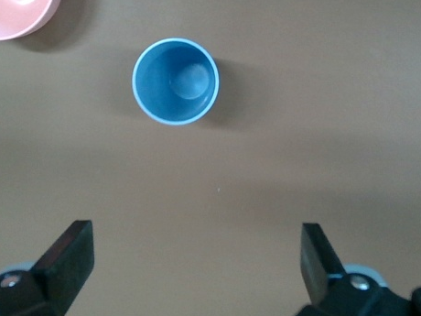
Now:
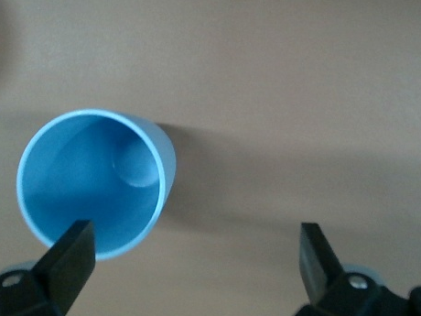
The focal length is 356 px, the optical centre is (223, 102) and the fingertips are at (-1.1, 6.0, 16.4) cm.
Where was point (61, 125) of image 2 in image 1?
[156, 48]
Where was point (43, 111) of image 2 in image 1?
[121, 47]
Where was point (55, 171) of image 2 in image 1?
[145, 83]
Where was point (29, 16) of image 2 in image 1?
out of view
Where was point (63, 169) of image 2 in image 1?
[148, 82]
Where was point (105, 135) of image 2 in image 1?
[168, 61]
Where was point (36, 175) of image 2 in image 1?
[139, 81]
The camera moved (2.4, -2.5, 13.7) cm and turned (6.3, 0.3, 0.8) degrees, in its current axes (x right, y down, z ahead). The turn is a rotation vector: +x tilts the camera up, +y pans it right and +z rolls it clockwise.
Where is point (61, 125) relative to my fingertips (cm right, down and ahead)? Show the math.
In image 1: (156, 48)
Lens distortion: small
Corrected for the turn = (156, 48) rotated by (-6.3, -0.3, -0.8) degrees = (154, 88)
Parallax in x = 154 - 61 = 93 px
Pixels from centre = 154 - 223 = -69 px
Depth = (focal length * move right - pixels from centre * move ahead) / parallax = (356 * 2.4 - (-69) * 13.7) / 93 = (854.4 - (-945.3)) / 93 = 1799.7 / 93 = 19.4 cm
Right of the camera = (x - centre x) * depth / focal length = (61 - 223) * 19.4 / 356 = -8.8 cm
Down from the camera = (y - centre y) * depth / focal length = (125 - 102) * 19.4 / 356 = 1.3 cm
Offset = (right, down, depth) - fingertips = (-8.8, 1.3, 19.4) - (-1.1, 6.0, 16.4) = (-7.7, -4.7, 3.0) cm
Is that point where the fingertips would close? no
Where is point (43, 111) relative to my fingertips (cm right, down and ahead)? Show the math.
In image 1: (121, 47)
Lens distortion: small
Corrected for the turn = (121, 47) rotated by (-6.3, -0.3, -0.8) degrees = (120, 88)
Parallax in x = 120 - 43 = 77 px
Pixels from centre = 120 - 223 = -103 px
Depth = (focal length * move right - pixels from centre * move ahead) / parallax = (356 * 2.4 - (-103) * 13.7) / 77 = (854.4 - (-1411.1)) / 77 = 2265.5 / 77 = 29.4 cm
Right of the camera ~ -15.1 cm
Down from the camera ~ 0.8 cm
Offset = (right, down, depth) - fingertips = (-15.1, 0.8, 29.4) - (-1.1, 6.0, 16.4) = (-14.0, -5.2, 13.0) cm
Is that point where the fingertips would close? no
